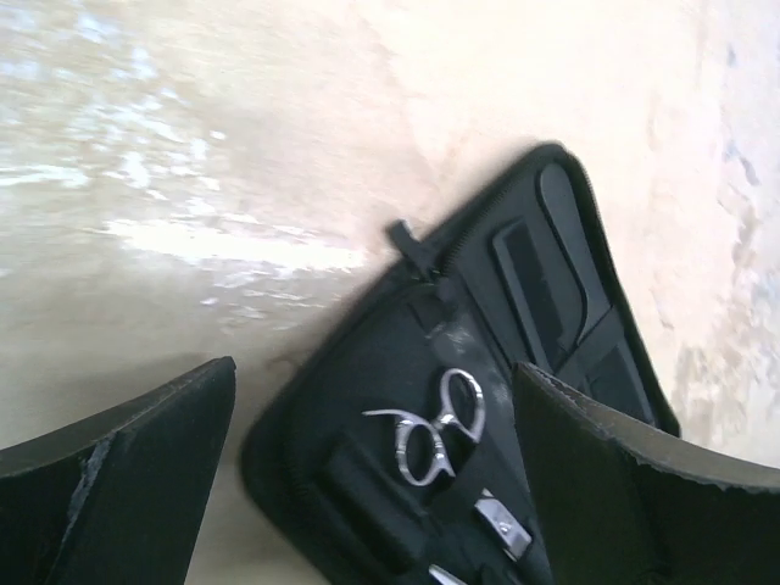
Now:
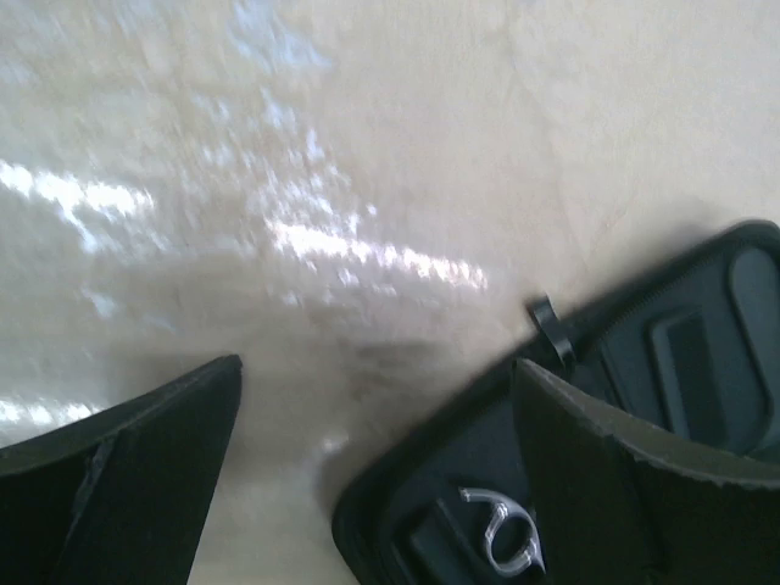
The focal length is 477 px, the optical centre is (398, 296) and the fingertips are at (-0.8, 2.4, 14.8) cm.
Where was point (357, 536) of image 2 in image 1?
[273, 479]
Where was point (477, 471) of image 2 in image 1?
[374, 390]
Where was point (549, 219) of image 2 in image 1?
[400, 148]
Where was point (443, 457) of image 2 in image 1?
[340, 383]
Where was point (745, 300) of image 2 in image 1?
[553, 208]
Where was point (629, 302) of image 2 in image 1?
[473, 218]
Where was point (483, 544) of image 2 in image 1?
[396, 460]
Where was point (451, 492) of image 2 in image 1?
[355, 417]
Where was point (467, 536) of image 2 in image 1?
[378, 460]
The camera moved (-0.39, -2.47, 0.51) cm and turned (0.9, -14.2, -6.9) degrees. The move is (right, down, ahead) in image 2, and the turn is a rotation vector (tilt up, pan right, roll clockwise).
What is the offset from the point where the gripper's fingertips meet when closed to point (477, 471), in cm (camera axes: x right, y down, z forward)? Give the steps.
In image 1: (374, 390)
Lens distortion: small
Without the rotation = (374, 390) rotated by (-0.9, 14.2, 6.9) degrees = (481, 403)
Shift in y = 403 - 471 = -68 px
Pixels from centre = 403 - 296 = 107 px
Depth = (focal length * move down - pixels from centre * move ahead) / shift = (477 * (-2.47) - 107 * 0.51) / (-68) = (-1178.19 - 54.57) / (-68) = -1232.76 / (-68) = 18.1 cm
Right of the camera = (x - centre x) * depth / focal length = (477 - 398) * 18.1 / 477 = 3.0 cm
Down from the camera = (y - centre y) * depth / focal length = (471 - 296) * 18.1 / 477 = 6.6 cm
From the fingertips = (right, down, depth) - fingertips = (3.0, 6.6, 18.1) - (-0.8, 2.4, 14.8) = (3.8, 4.2, 3.3) cm
Between the fingers? no
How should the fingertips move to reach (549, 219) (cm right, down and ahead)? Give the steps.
In image 1: (400, 148)
Lens distortion: small
Without the rotation = (400, 148) rotated by (-0.9, 14.2, 6.9) degrees = (539, 159)
Shift in y = 159 - 219 = -60 px
Pixels from centre = 159 - 296 = -137 px
Depth = (focal length * move down - pixels from centre * move ahead) / shift = (477 * (-2.47) - (-137) * 0.51) / (-60) = (-1178.19 - (-69.87)) / (-60) = -1108.32 / (-60) = 18.5 cm
Right of the camera = (x - centre x) * depth / focal length = (549 - 398) * 18.5 / 477 = 5.9 cm
Down from the camera = (y - centre y) * depth / focal length = (219 - 296) * 18.5 / 477 = -3.0 cm
From the fingertips = (right, down, depth) - fingertips = (5.9, -3.0, 18.5) - (-0.8, 2.4, 14.8) = (6.7, -5.4, 3.7) cm
Between the fingers? no
